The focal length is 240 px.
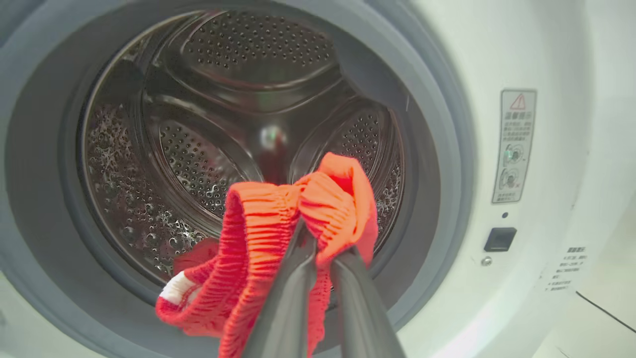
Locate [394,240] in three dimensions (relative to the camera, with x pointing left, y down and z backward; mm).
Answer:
(-64, 43, -203)

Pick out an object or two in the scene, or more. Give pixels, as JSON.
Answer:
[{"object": "grey gasket", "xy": [449, 148]}, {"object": "steel drum", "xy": [199, 148]}, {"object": "clothes", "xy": [258, 233]}]

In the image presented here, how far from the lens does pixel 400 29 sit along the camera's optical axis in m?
0.131

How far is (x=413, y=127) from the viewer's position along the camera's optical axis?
16.6 centimetres

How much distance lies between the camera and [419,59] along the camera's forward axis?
0.445 ft

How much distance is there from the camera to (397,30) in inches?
5.20

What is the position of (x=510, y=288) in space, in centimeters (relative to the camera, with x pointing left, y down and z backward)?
(-15.6, 8.0, -19.2)

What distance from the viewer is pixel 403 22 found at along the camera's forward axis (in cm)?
12.9

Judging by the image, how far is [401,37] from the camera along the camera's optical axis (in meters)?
0.133

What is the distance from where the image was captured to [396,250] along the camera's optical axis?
200 mm

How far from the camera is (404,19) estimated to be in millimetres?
128
